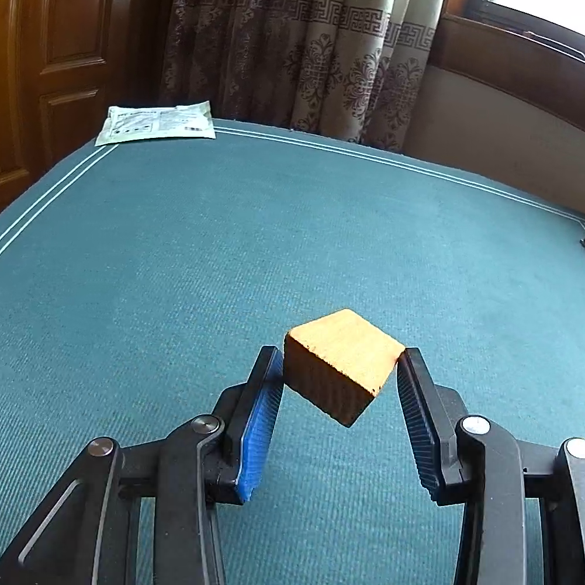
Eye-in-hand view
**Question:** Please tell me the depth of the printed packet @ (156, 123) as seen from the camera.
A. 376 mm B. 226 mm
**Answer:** A

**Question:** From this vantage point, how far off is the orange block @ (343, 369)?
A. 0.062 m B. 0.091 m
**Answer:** B

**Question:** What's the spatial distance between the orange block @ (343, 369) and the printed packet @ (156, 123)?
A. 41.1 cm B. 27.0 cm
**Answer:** A

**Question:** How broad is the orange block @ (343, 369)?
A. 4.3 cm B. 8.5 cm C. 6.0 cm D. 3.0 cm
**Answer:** D

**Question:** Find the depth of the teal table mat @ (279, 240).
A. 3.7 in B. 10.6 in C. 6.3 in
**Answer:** B

